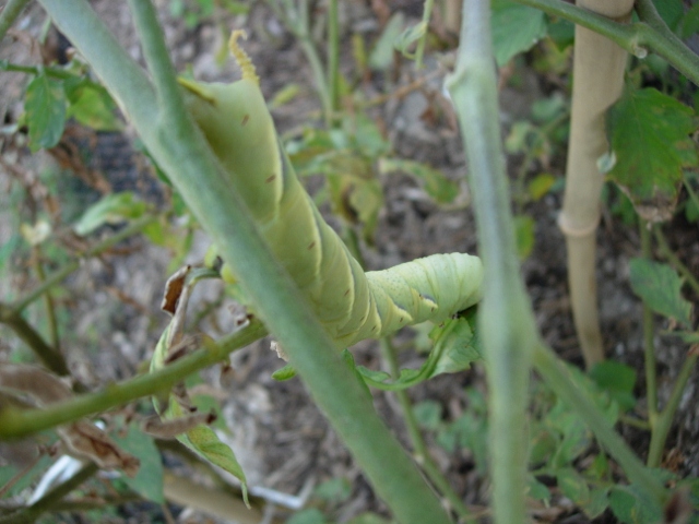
In this image, the depth of the thick green stem at <668, 414> is roughly 14 inches.
Of the vertical plant stem at <648, 335> and the green leaf at <45, 111>, the more remote from the camera is the vertical plant stem.
The range from the camera to the spot at <663, 276> is 14 inches.
Measured from the camera, the spot at <402, 274> is 11 inches away.
The camera is separated from the spot at <685, 133> by 12 inches.
The z-distance from the camera to the spot at <466, 277> is 11 inches.
A straight line from the spot at <402, 274> to the vertical plant stem at <648, 335> would be 6 inches long.
